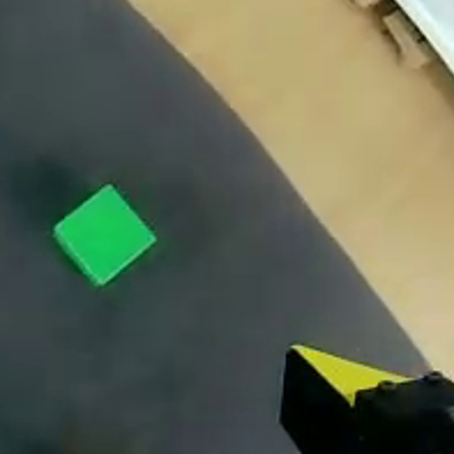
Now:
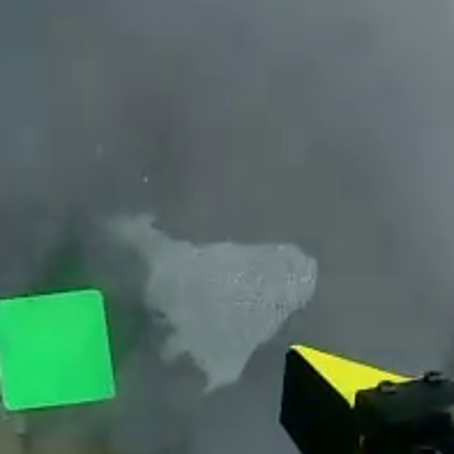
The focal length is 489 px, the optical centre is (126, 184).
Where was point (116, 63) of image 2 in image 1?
out of view
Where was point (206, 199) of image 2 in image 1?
out of view
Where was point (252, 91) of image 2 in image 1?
out of view
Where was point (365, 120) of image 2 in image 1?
out of view
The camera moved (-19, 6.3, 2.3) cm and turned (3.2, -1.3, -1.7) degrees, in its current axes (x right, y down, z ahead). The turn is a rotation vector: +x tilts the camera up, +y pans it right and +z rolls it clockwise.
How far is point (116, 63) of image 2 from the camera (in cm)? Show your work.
In image 1: out of view, so can't triangulate
Depth by eye ≈ 17.7 cm
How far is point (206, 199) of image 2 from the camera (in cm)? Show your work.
In image 1: out of view, so can't triangulate
Depth by eye ≈ 16.6 cm
